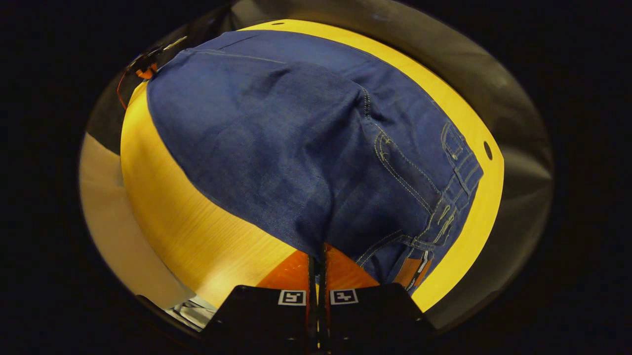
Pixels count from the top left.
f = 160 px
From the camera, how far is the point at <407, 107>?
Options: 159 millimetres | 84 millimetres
159 millimetres
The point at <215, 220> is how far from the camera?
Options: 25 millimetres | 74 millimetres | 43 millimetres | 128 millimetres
128 millimetres
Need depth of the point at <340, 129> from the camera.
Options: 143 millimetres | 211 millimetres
143 millimetres
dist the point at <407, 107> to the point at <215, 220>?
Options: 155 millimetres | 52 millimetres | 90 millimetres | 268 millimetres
268 millimetres
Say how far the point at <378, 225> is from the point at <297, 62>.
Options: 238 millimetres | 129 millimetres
238 millimetres
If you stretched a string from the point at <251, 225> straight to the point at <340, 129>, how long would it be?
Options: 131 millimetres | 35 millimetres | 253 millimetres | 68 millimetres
131 millimetres
